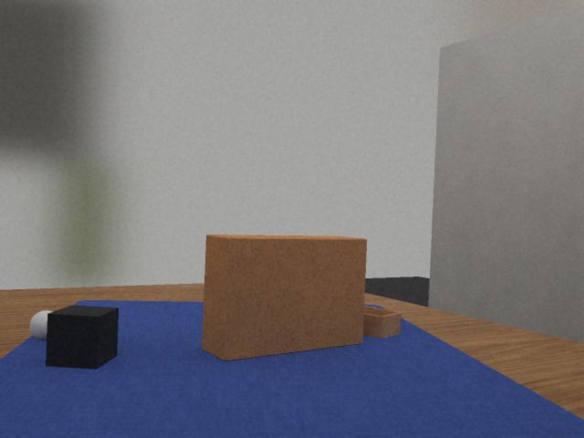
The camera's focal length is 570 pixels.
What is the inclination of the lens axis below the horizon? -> ~1 degree
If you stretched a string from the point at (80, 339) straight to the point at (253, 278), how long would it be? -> ~11.5 centimetres
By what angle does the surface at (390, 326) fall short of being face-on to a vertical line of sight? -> ~90 degrees
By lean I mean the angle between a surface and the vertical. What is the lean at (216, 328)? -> ~0 degrees
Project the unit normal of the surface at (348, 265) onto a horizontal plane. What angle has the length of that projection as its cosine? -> ~0 degrees
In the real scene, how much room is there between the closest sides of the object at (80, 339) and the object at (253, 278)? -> ~5.8 centimetres
